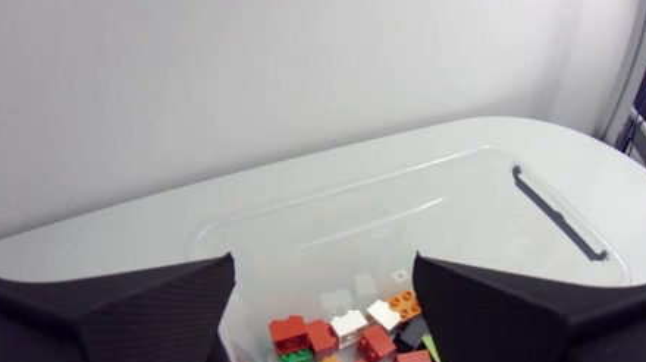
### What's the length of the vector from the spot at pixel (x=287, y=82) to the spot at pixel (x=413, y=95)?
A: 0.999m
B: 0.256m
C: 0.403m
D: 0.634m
B

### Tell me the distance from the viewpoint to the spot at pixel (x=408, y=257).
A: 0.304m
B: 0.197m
A

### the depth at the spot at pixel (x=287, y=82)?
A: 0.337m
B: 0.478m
B

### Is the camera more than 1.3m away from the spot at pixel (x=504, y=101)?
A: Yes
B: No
B

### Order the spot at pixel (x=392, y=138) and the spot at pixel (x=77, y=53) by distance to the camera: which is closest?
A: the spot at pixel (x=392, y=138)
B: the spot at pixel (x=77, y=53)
B

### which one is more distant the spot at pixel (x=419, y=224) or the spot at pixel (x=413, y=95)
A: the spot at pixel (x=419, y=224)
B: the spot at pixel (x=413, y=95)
B

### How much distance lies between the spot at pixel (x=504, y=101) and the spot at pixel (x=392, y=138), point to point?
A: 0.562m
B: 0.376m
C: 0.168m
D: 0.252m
B

